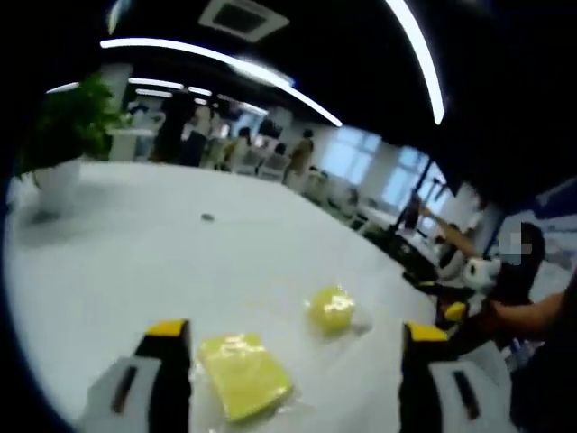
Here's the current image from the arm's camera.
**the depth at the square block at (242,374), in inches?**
Around 5.4 inches

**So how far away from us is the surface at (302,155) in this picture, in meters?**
Around 3.279 meters

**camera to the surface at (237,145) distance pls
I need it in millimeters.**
Around 2279 millimeters

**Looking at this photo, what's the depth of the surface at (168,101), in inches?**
Around 57.5 inches

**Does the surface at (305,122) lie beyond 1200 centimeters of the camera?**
No

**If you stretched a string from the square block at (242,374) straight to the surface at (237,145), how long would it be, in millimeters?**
Around 2632 millimeters

